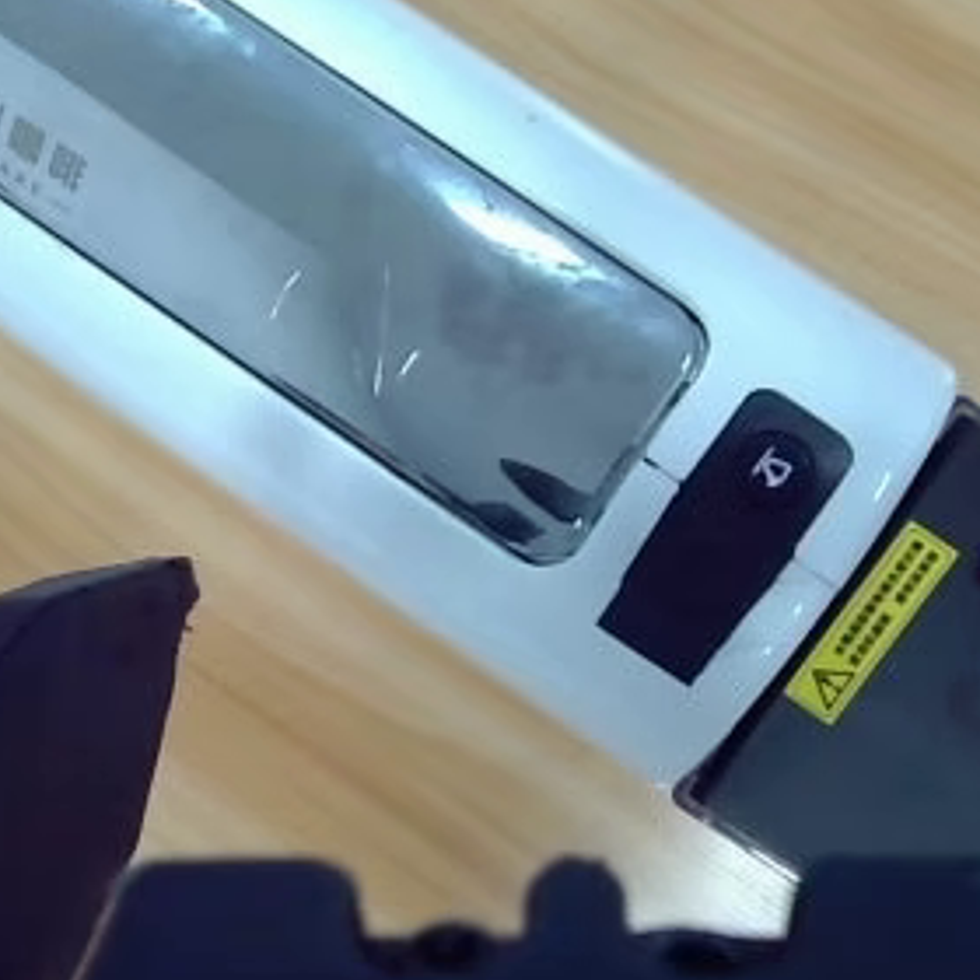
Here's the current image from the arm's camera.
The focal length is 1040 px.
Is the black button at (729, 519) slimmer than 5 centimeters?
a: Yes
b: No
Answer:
a: Yes
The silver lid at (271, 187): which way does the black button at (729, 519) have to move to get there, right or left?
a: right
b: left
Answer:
b: left
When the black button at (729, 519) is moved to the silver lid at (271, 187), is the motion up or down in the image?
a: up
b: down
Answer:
a: up
